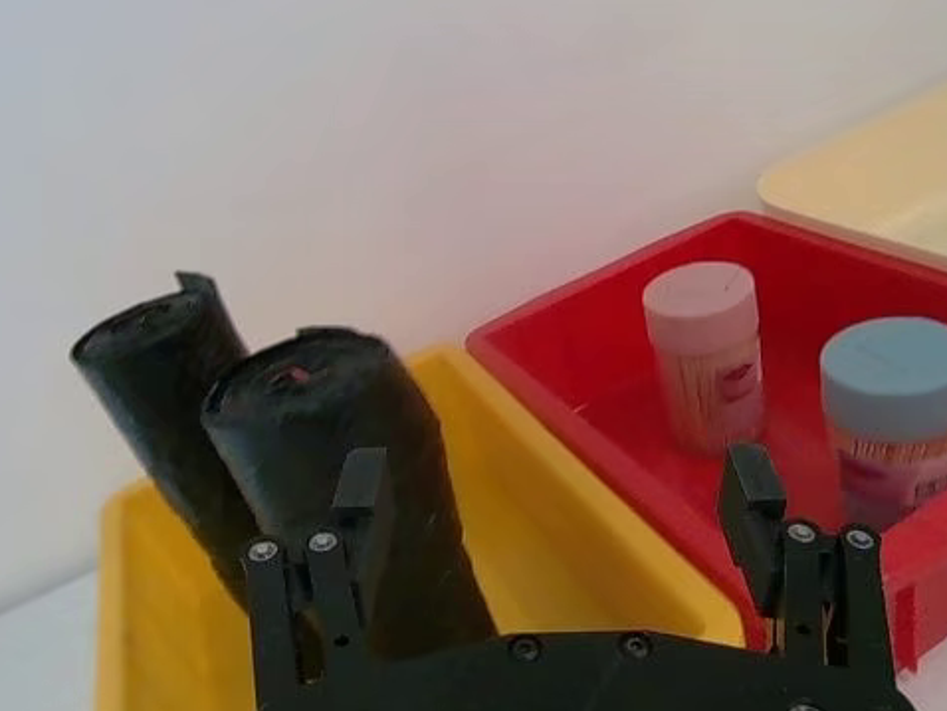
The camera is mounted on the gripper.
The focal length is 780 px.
The yellow bin located at (563, 555) — depth (cm)? Number only. 34.2
What would a ruler say the pink-lidded jar located at (700, 305) is, lengthwise (cm)? Number only. 9.1
Can you tell how far the pink-lidded jar located at (700, 305) is from the camera (cm)? Number only. 35.4
How wide does the hand have to open to take the pink-lidded jar located at (700, 305) (cm)? Number only. 4.8
